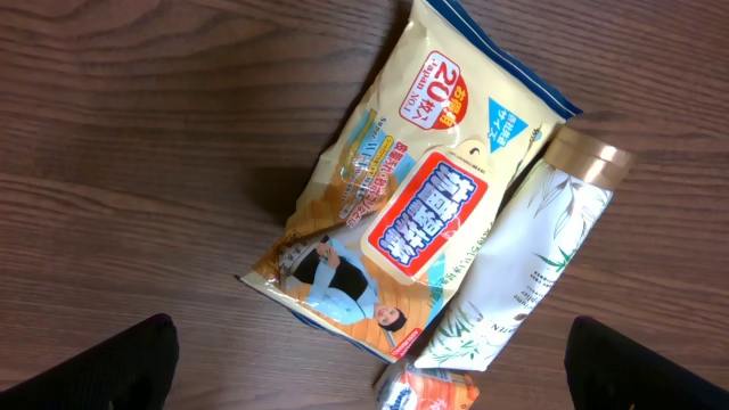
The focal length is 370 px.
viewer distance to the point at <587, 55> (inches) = 9.5
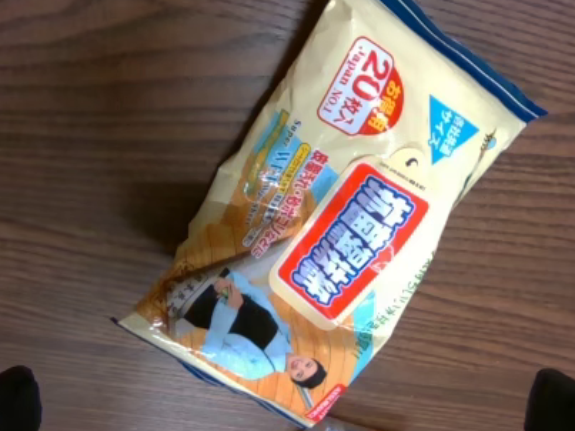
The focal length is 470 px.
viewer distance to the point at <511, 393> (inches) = 12.8
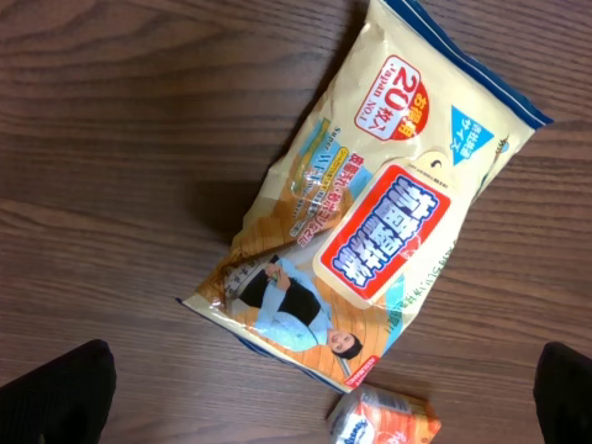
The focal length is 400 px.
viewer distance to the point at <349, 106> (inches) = 8.0
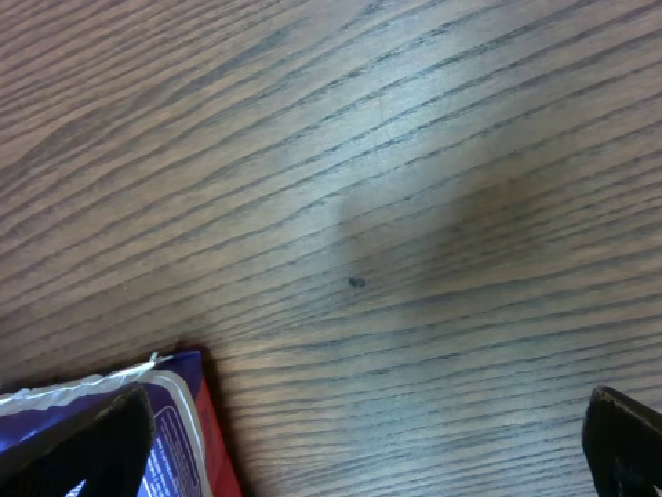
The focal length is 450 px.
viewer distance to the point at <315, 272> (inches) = 7.8
